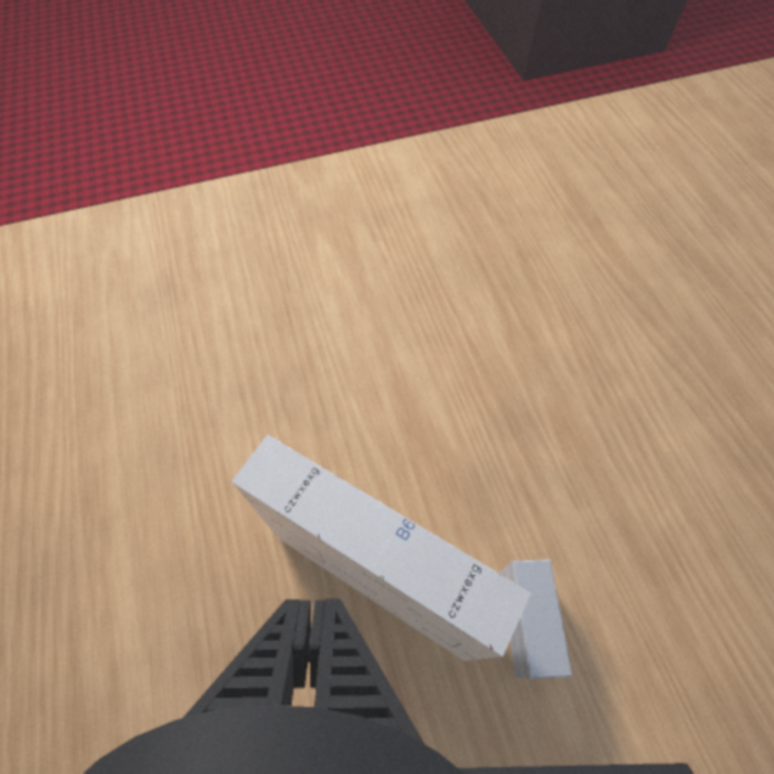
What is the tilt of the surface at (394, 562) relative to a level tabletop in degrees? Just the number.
0

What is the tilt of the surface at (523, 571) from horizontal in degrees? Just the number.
1

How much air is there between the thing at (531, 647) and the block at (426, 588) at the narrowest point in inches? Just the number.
0.5

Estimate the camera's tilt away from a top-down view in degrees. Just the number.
28

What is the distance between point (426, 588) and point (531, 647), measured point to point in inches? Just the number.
4.0

